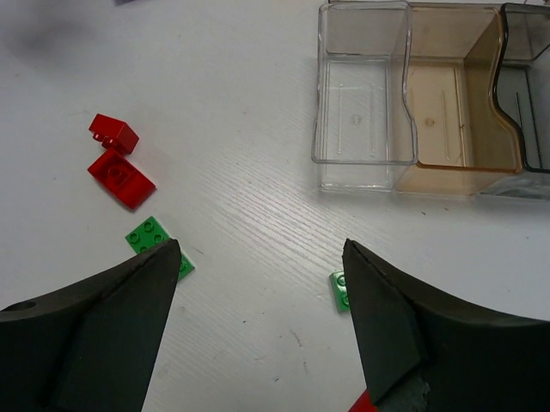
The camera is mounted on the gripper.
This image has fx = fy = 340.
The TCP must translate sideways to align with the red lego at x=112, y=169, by 0.149 m to the left.
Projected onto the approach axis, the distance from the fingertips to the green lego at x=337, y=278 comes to 0.058 m.
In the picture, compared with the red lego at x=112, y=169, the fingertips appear lower.
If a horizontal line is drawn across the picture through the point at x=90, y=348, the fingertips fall above it.
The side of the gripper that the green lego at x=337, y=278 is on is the right.
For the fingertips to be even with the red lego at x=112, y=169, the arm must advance 0.148 m.
